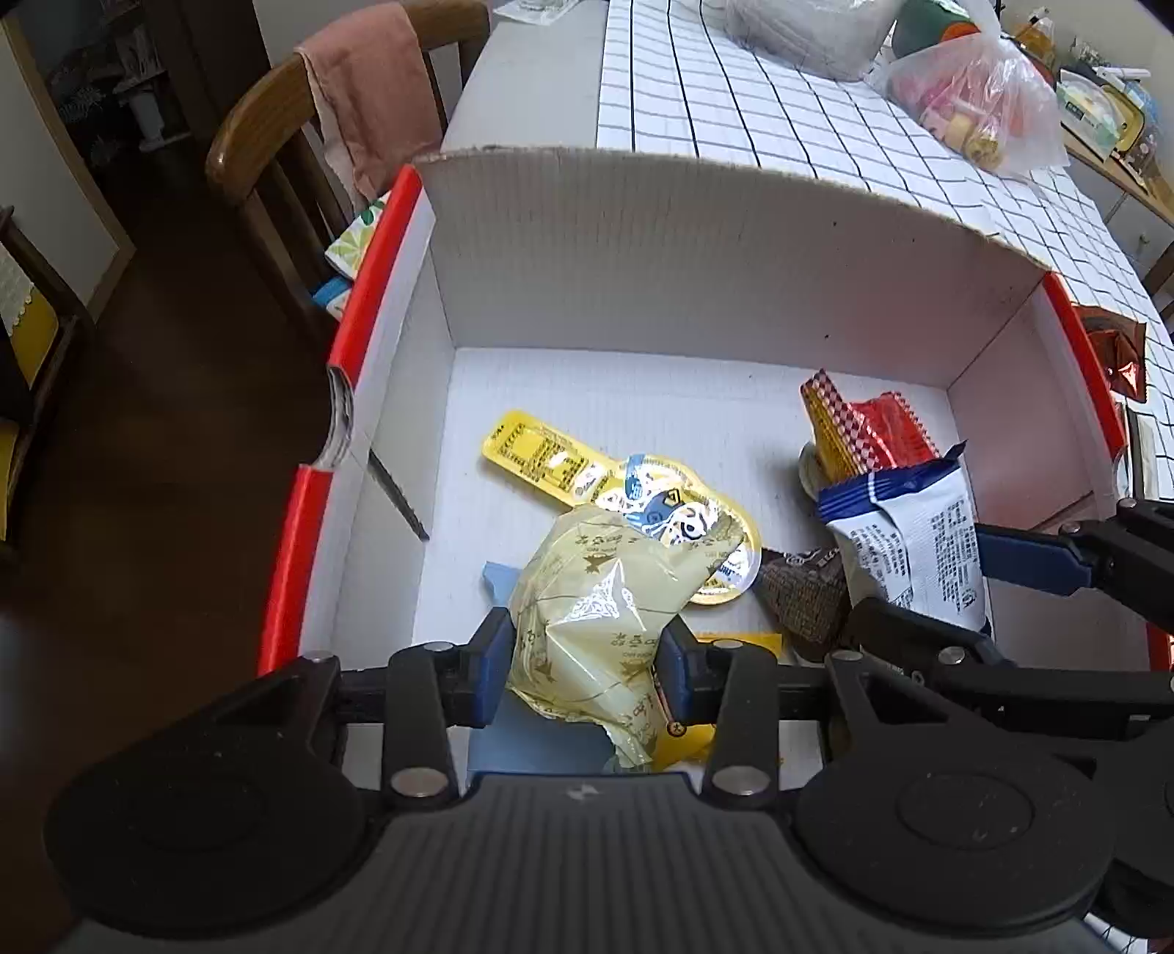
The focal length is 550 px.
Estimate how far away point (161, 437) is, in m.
1.03
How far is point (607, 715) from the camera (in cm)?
12.6
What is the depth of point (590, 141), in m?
0.33
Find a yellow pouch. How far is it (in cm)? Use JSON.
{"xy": [609, 608], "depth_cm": 13.1}
